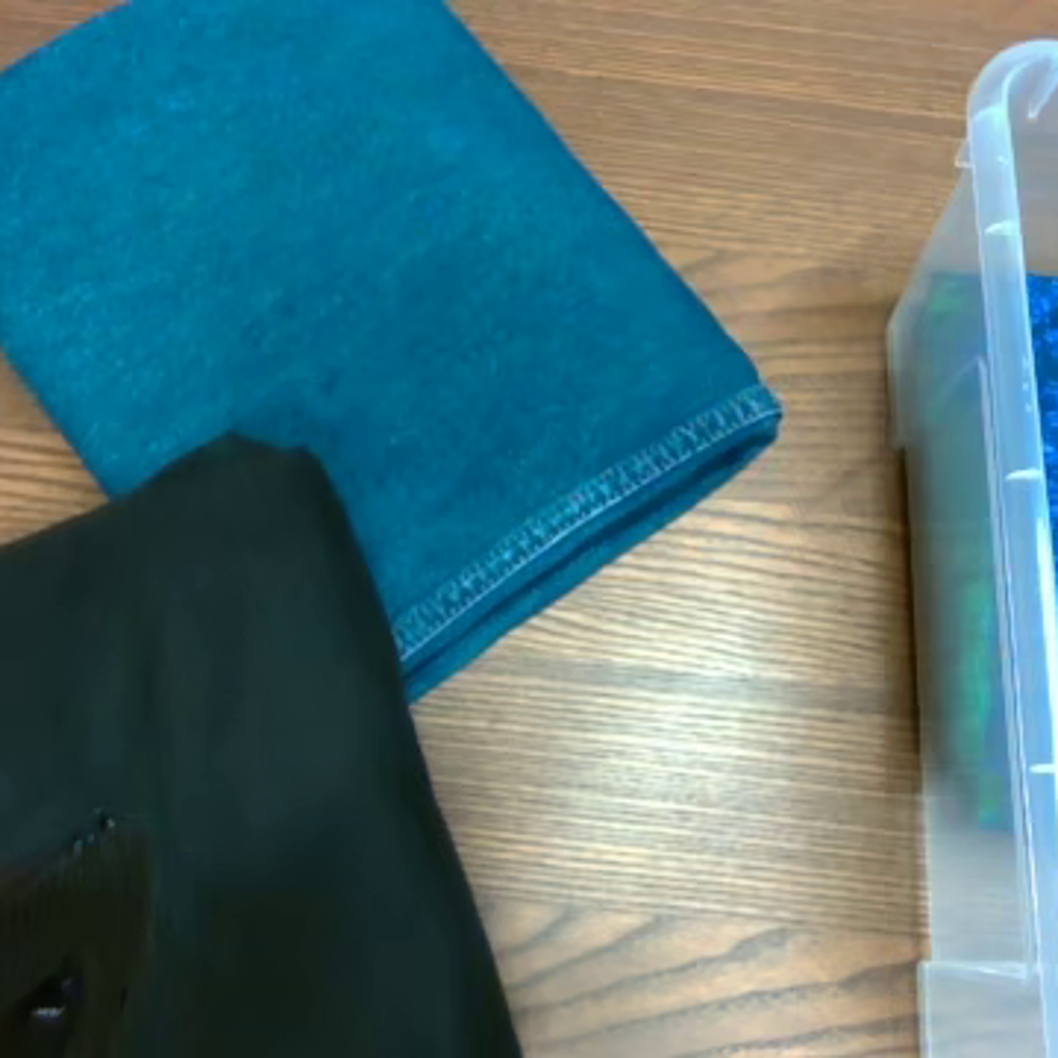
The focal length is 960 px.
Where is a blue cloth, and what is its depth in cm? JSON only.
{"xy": [280, 239], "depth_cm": 36.0}
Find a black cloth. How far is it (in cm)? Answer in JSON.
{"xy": [180, 665], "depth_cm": 29.3}
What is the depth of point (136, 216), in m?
0.358
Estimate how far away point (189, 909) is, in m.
0.291
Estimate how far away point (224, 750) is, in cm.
29.2
